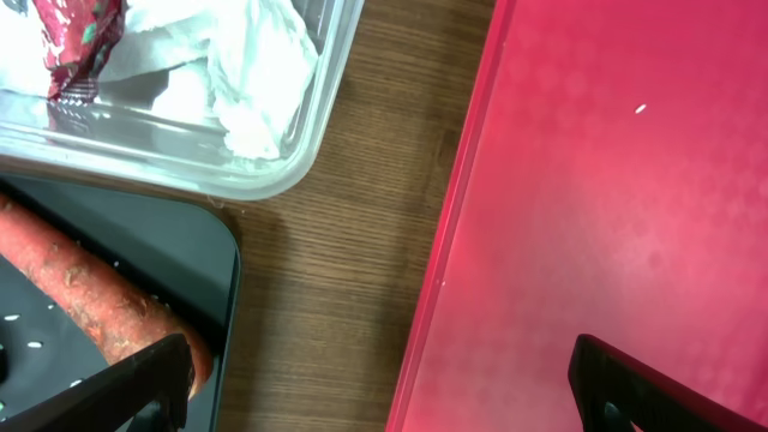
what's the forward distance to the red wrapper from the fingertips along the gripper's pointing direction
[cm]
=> Roughly 9.0 centimetres ahead of the tips.
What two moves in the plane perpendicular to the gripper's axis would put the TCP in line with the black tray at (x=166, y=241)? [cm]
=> Shift 11.3 centimetres left and 2.8 centimetres down.
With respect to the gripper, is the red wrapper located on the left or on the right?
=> Going by the photo, left.
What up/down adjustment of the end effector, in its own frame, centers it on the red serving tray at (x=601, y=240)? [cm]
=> Move 4.6 centimetres down.
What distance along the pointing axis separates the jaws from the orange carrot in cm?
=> Looks like 6.7 centimetres.
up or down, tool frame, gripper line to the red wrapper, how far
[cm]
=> Looks like 7.4 centimetres up.
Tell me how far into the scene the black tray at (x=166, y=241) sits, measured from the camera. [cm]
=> Roughly 20.1 centimetres from the viewpoint.
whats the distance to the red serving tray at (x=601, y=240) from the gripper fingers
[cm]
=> Distance is 19.8 centimetres.
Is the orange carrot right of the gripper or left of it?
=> Hmm, left.
